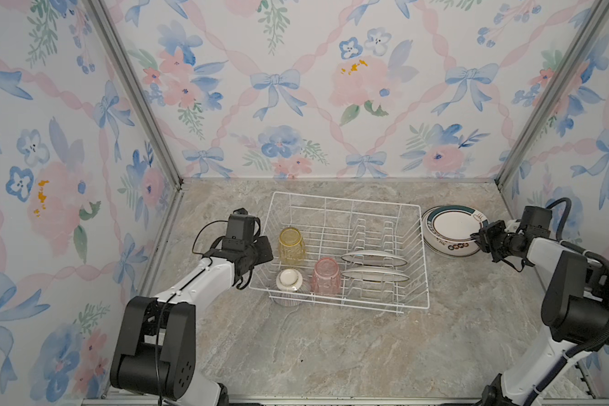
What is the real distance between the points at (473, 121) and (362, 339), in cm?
75.0
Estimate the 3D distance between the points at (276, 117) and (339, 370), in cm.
74.8
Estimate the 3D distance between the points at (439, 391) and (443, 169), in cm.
74.7
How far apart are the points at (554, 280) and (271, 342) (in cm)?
63.4
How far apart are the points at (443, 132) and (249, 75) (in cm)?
63.6
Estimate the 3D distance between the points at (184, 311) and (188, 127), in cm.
79.0
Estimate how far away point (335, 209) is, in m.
1.148
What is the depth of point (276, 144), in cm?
115.2
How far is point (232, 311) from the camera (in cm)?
92.2
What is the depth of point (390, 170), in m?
1.249
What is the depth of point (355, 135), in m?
1.119
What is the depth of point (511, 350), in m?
0.855
